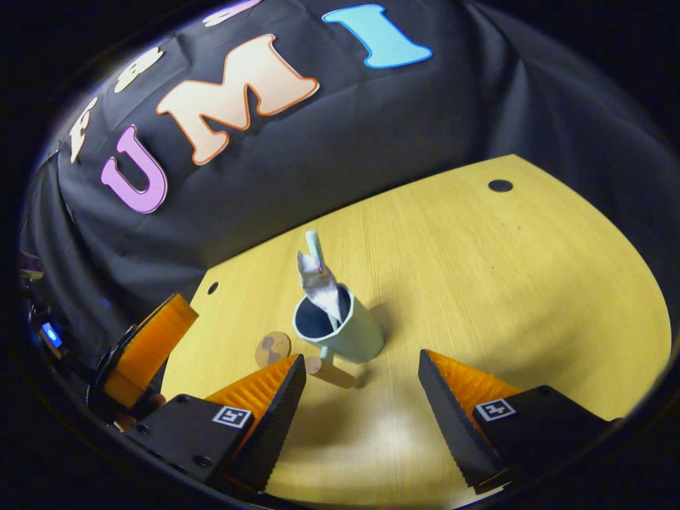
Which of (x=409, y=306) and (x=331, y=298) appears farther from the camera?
(x=409, y=306)

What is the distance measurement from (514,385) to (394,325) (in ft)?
0.594

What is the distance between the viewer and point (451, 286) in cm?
28.2

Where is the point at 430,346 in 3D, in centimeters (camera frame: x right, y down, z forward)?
(10.6, 12.4, 23.6)

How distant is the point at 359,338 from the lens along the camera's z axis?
0.738 ft

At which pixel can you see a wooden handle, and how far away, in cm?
(331, 371), 19.2 cm

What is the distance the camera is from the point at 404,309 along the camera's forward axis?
29.6 cm

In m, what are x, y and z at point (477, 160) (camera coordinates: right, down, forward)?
(0.372, -0.303, 0.492)

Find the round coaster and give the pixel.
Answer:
(273, 349)

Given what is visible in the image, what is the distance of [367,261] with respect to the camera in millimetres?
406

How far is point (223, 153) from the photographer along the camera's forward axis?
468 millimetres

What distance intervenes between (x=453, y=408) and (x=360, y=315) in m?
0.159

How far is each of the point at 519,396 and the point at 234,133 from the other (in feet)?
2.153

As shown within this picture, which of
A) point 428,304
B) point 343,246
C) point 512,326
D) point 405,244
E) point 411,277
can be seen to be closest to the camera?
point 512,326

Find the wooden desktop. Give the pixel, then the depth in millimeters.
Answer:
[508, 283], 234 millimeters

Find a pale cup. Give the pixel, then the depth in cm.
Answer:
(359,338), 22.5 cm

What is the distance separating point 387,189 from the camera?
569 mm

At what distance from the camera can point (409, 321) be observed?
0.276m

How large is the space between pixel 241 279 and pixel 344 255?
0.321 m

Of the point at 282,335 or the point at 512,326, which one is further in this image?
the point at 282,335

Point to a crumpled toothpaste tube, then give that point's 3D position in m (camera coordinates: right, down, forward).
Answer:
(324,287), at (-0.016, 0.037, 0.224)

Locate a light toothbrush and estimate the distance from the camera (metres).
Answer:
(314, 244), 0.230 metres

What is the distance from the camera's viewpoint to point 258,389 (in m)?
0.092
